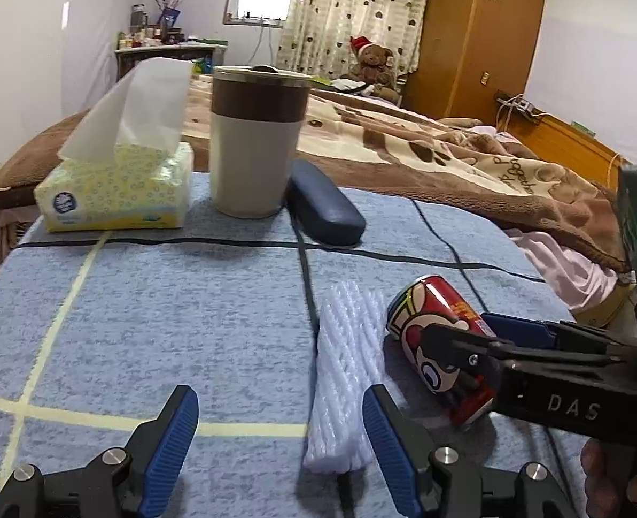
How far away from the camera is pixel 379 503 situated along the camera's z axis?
12.0cm

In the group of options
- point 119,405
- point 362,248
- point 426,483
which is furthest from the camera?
point 362,248

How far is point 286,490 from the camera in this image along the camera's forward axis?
11.7 centimetres

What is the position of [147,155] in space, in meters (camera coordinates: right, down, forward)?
(-0.136, -0.089, 0.234)

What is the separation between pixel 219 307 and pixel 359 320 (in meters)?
0.087

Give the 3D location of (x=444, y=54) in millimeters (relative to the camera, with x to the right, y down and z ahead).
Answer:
(882, -1415, 1812)

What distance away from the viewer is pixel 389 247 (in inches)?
11.70

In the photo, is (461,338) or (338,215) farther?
(338,215)

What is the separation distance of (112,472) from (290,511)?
88 mm

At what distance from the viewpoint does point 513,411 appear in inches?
3.66

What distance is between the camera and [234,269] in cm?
23.0

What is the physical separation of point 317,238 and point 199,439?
0.193 m

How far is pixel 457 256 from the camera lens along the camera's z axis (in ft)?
1.037

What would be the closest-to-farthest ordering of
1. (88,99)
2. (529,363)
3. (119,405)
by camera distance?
(529,363) < (119,405) < (88,99)

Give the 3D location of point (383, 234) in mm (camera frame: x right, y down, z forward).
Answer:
(63, -25, 315)

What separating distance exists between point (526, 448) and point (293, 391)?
0.524ft

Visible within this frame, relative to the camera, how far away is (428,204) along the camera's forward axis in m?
0.416

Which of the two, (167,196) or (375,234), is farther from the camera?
(375,234)

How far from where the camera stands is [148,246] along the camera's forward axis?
0.231m

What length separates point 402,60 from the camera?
7.252 feet

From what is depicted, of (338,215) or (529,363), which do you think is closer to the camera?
(529,363)

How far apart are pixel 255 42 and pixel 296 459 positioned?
2.713m

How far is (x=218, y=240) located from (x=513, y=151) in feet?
4.081
